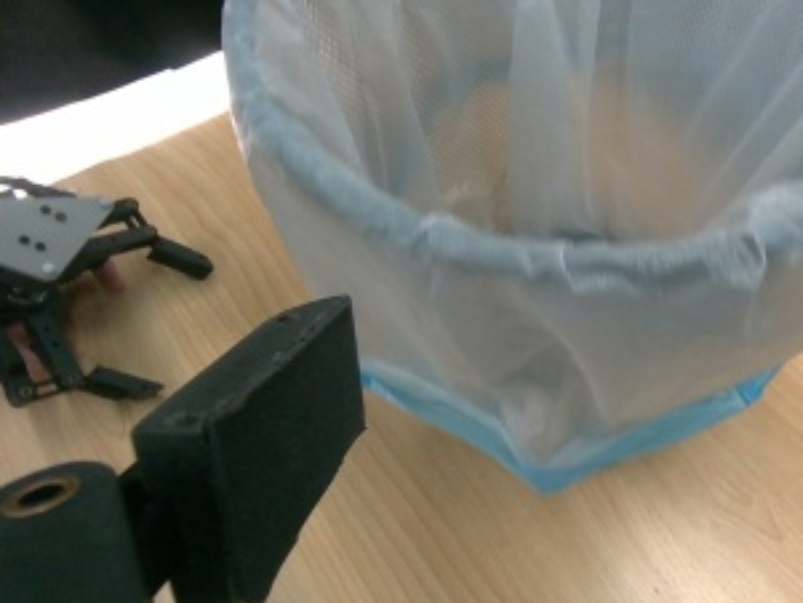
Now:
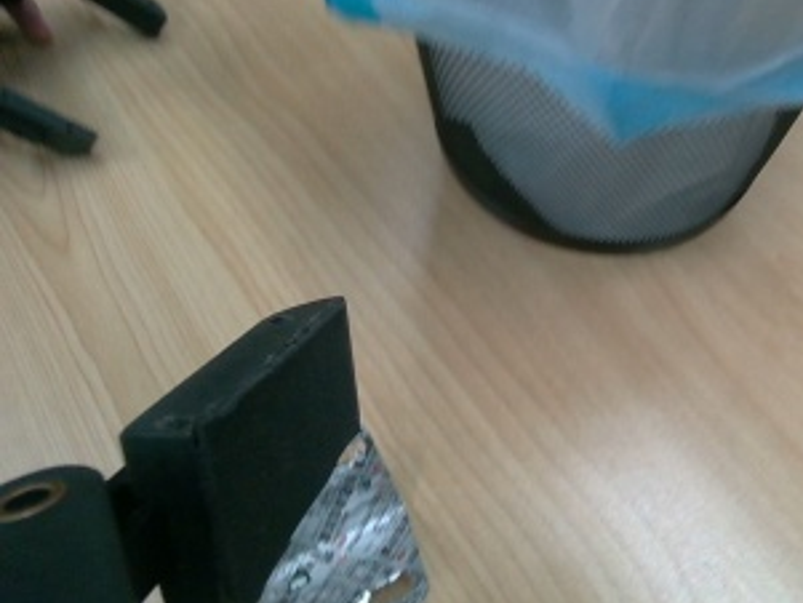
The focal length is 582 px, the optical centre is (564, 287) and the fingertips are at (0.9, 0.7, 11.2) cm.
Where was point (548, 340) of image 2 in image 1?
[516, 551]
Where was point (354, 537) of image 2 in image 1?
out of view
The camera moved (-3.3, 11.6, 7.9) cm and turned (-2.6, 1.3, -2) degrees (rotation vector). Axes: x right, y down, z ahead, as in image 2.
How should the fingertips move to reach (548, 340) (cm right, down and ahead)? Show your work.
Match in image 1: (516, 551)
Lens distortion: small
With the camera's turn undone = (516, 551) rotated by (2.6, -1.3, 2) degrees = (495, 518)
Disparity in y = 518 − 340 = 178 px
Pixels from centre = 518 − 287 = 231 px
Depth = (focal length × move down − pixels from centre × move ahead) / disparity = (582 × 11.6 − 231 × 7.9) / 178 = (6751.2 − 1824.9) / 178 = 4926.3 / 178 = 27.7 cm
Right of the camera = (x − centre x) × depth / focal length = (548 − 564) × 27.7 / 582 = -0.8 cm
Down from the camera = (y − centre y) × depth / focal length = (340 − 287) × 27.7 / 582 = 2.5 cm
From the fingertips = (right, down, depth) − fingertips = (-0.8, 2.5, 27.7) − (0.9, 0.7, 11.2) = (-1.7, 1.8, 16.5) cm
Between the fingers? no
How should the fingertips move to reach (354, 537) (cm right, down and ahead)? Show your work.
Match in image 1: out of view, so can't triangulate
Depth ≈ 22.0 cm
Right of the camera = (x − centre x) × depth / focal length = (354 − 564) × 22.0 / 582 = -7.9 cm
Down from the camera = (y − centre y) × depth / focal length = (537 − 287) × 22.0 / 582 = 9.5 cm
From the fingertips = (right, down, depth) − fingertips = (-7.9, 9.5, 22.0) − (0.9, 0.7, 11.2) = (-8.8, 8.8, 10.8) cm
Between the fingers? no
